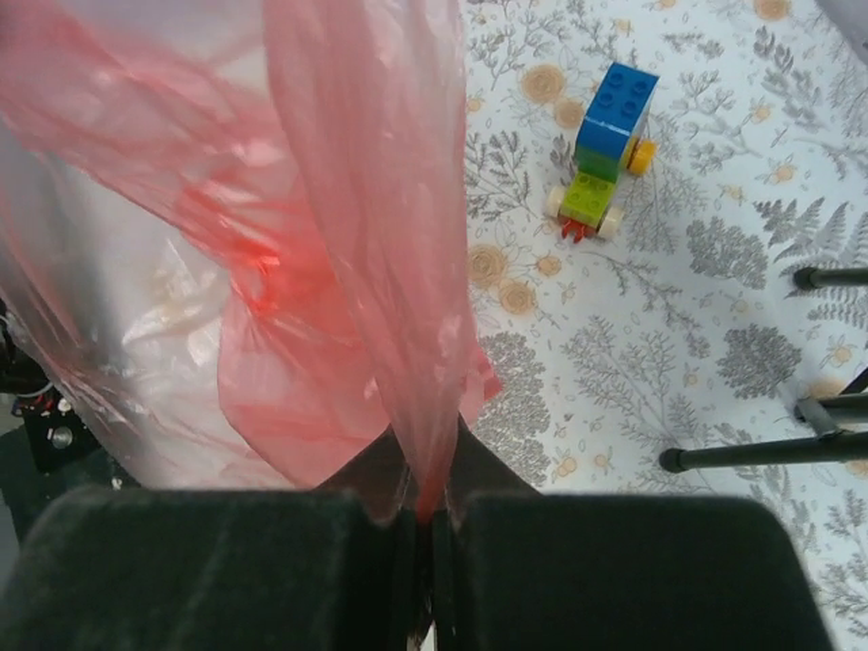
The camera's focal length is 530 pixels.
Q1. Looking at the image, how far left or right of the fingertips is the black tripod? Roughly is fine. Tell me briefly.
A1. About 8 in right.

